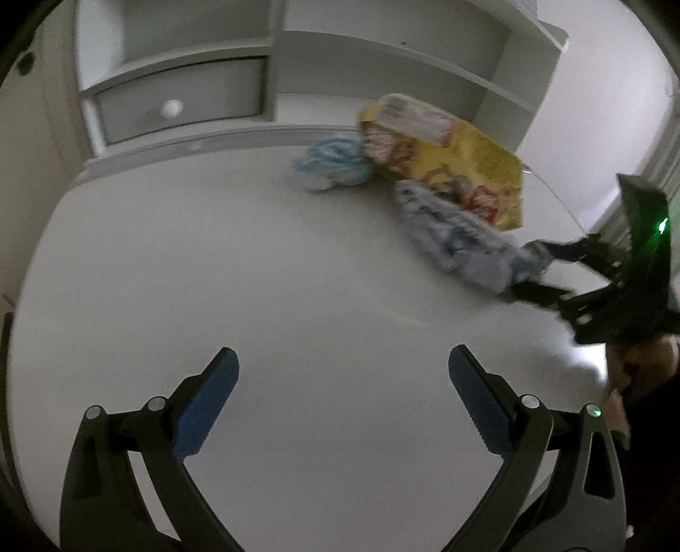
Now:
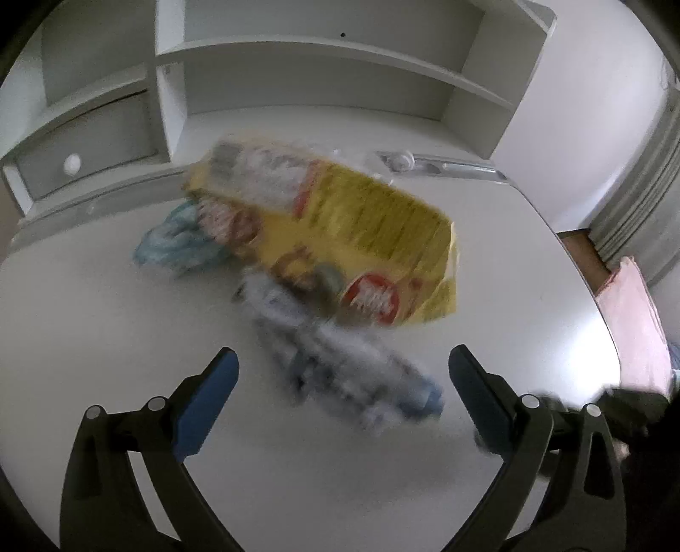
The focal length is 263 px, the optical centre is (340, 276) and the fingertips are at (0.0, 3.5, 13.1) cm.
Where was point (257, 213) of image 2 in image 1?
[416, 143]
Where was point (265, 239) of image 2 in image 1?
[418, 160]
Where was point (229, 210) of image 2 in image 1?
[391, 140]
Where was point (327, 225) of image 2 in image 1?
[462, 153]
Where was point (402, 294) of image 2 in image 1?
[500, 199]
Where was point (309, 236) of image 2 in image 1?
[451, 158]
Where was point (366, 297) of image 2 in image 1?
[481, 198]
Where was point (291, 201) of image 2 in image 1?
[441, 137]
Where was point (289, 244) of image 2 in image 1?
[437, 163]
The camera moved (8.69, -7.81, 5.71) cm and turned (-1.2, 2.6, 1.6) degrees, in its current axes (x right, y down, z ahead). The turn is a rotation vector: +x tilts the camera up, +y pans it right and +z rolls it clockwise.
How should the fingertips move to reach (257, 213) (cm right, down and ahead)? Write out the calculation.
In image 1: (416, 143)
Lens distortion: too large to triangulate
Depth by eye: about 11.5 cm
Right of the camera: about -3.8 cm
Down from the camera: about -2.9 cm
Offset = (right, down, depth) - fingertips = (-3.8, -2.9, 11.5) - (0.0, 3.5, 13.1) = (-3.8, -6.4, -1.6) cm
Between the fingers? no
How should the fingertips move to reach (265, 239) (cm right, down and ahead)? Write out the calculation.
In image 1: (418, 160)
Lens distortion: too large to triangulate
Depth by eye: about 12.2 cm
Right of the camera = (x - centre x) * depth / focal length = (265 - 340) * 12.2 / 263 = -3.5 cm
Down from the camera = (y - centre y) * depth / focal length = (239 - 276) * 12.2 / 263 = -1.7 cm
Offset = (right, down, depth) - fingertips = (-3.5, -1.7, 12.2) - (0.0, 3.5, 13.1) = (-3.5, -5.2, -0.9) cm
Between the fingers? no
